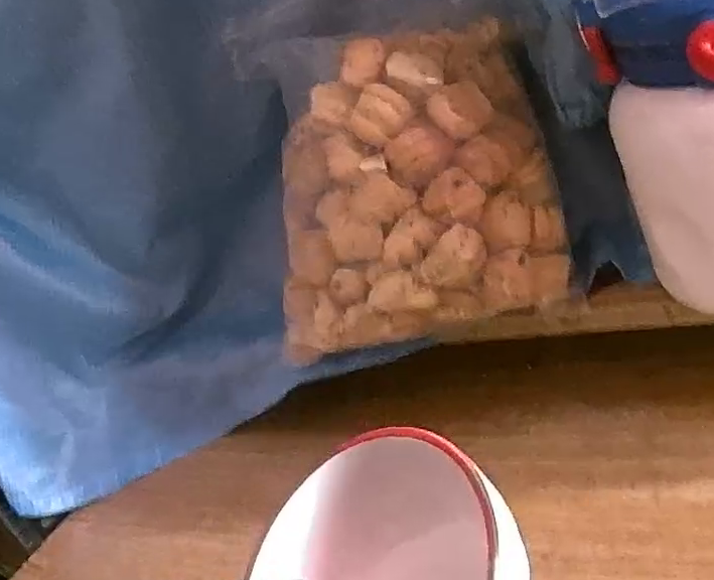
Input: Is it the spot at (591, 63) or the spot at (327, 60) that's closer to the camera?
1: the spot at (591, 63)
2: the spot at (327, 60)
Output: 1
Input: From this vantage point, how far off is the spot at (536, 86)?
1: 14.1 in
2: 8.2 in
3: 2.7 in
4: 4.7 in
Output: 1
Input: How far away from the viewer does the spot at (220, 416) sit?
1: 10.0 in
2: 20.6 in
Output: 2
